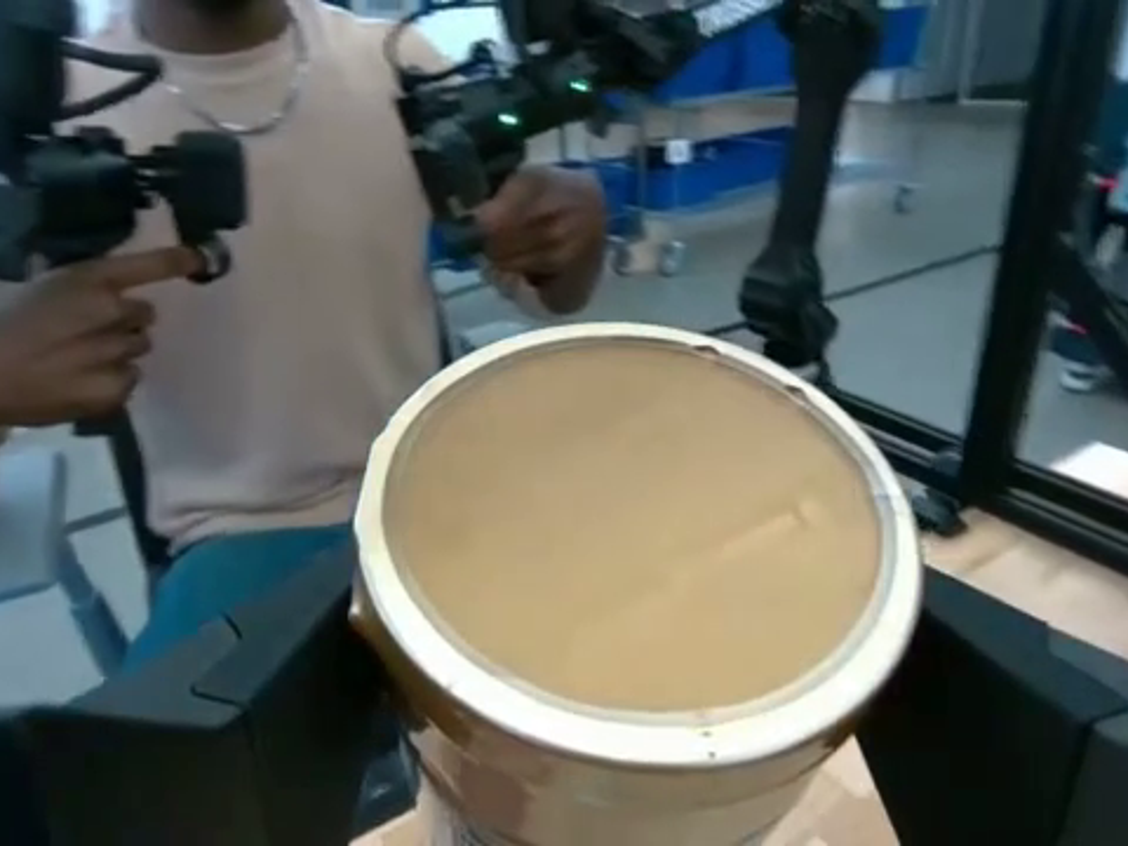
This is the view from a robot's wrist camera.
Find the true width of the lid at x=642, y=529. 2.2 in
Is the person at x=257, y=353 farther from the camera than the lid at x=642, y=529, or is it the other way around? The person
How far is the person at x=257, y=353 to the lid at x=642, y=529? 26.4 in
